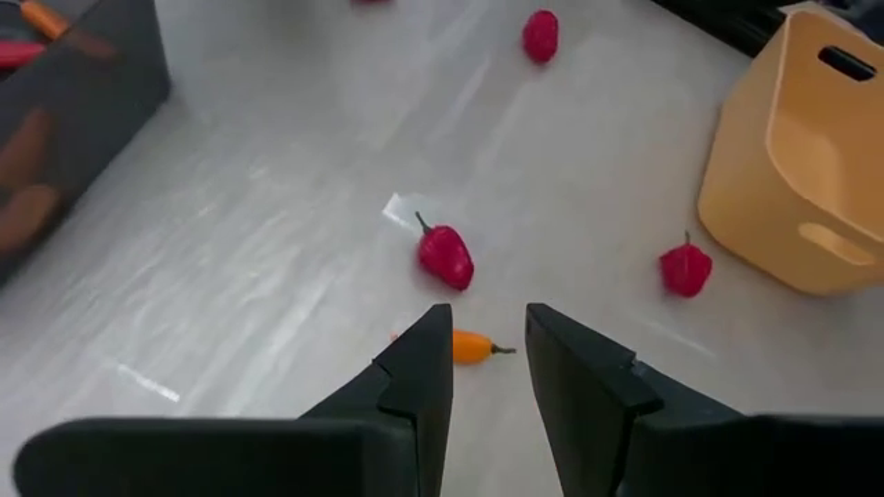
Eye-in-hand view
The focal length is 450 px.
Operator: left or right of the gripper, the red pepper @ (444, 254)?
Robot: left
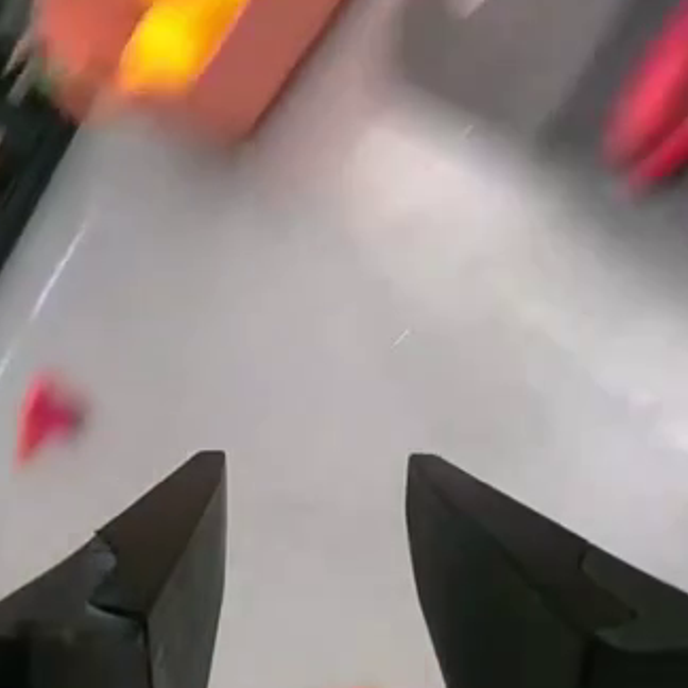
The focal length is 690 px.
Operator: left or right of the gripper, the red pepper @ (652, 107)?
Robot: right
